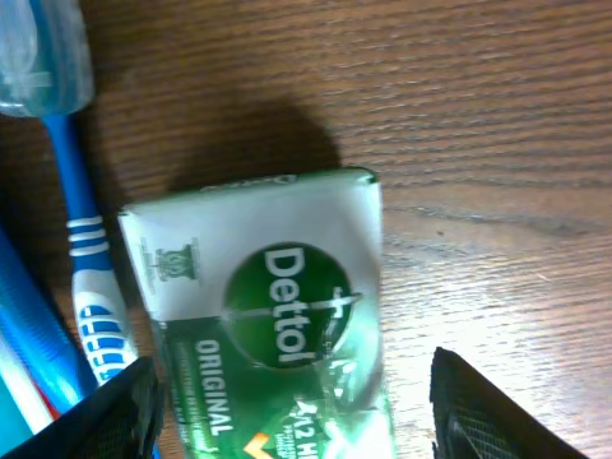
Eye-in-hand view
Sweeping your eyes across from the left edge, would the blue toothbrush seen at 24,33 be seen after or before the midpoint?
Before

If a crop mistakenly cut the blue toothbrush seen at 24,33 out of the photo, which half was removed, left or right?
Left

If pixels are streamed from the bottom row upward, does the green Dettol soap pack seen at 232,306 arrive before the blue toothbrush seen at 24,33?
Yes

